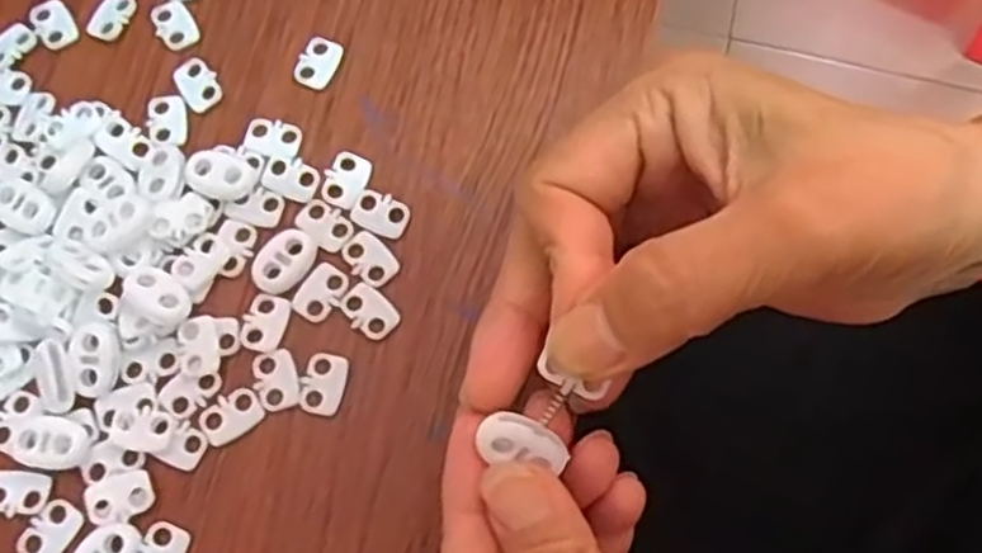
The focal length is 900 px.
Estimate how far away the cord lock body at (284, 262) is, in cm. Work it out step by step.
Opposite edges: (257, 287), (309, 235)
Real span: about 2.4 cm
Apparent span = sqrt((309 - 257)^2 + (287 - 235)^2) = 74 px
Distance = focal length * real span / apparent span = 900 * 2.4 / 74 = 29.2 cm
